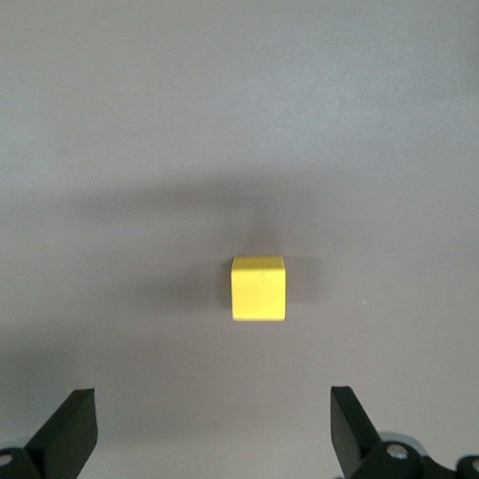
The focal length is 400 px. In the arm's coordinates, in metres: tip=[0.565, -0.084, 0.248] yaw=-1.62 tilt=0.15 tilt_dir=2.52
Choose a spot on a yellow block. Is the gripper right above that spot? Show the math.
Yellow block: pixel (256, 276)
Where the gripper would land: (246, 249)
Gap right in the image: about 0.012 m
Gap up in the image: about -0.014 m
Image right, in the arm's axes = (cos(yaw), sin(yaw)) = (cos(-1.62), sin(-1.62)) = (-0.049, -0.999)
Image up, in the arm's axes = (-sin(yaw), cos(yaw)) = (0.999, -0.049)
Move = gap right * image right + gap up * image up = 0.012 * (-0.049, -0.999) + (-0.014) * (0.999, -0.049) = (-0.015, -0.011) m
Target = tip + move = (0.565, -0.084) + (-0.015, -0.011) = (0.550, -0.095) m
Length of the move = sqrt((-0.015)^2 + (-0.011)^2) = 0.019 m
Lined up (within 0.02 m)? 0.019 < 0.02, so yes
